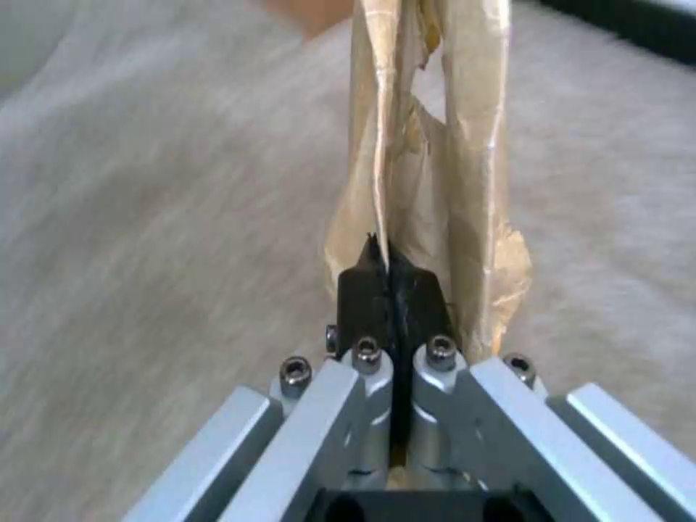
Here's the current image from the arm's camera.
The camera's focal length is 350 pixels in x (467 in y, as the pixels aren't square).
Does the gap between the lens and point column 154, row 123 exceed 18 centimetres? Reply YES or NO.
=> YES
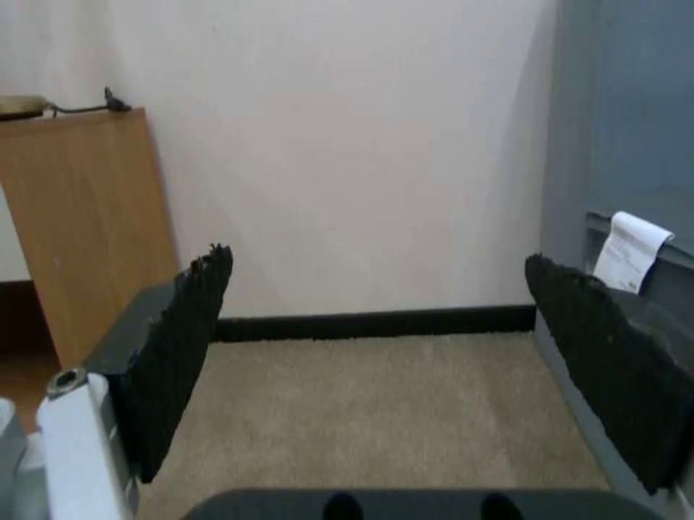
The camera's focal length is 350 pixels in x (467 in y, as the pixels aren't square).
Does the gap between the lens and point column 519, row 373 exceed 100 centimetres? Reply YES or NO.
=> NO
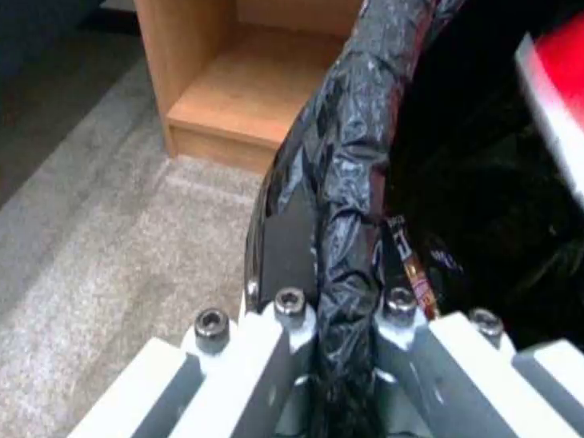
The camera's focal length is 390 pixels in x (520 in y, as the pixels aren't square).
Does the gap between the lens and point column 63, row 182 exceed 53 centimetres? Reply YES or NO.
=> YES
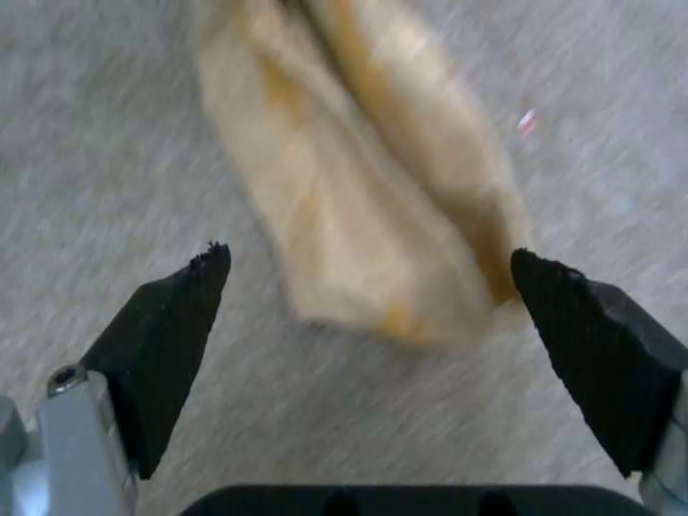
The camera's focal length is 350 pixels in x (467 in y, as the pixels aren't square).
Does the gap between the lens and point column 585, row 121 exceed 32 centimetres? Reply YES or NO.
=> NO
